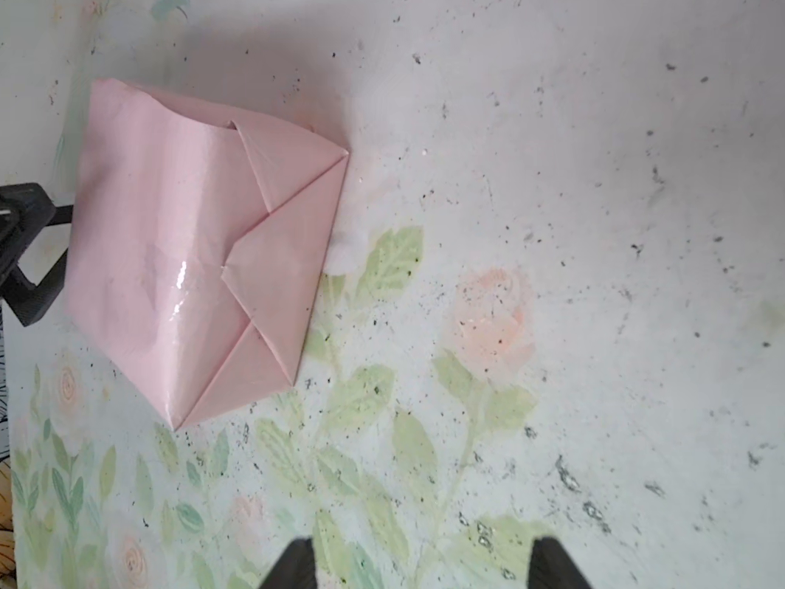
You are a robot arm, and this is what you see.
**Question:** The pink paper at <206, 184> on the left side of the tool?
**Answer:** yes

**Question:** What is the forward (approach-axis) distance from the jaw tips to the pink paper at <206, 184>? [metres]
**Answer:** approx. 0.148 m

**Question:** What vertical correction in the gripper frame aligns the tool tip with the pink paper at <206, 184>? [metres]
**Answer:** up 0.027 m

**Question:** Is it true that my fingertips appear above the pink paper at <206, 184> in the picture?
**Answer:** no

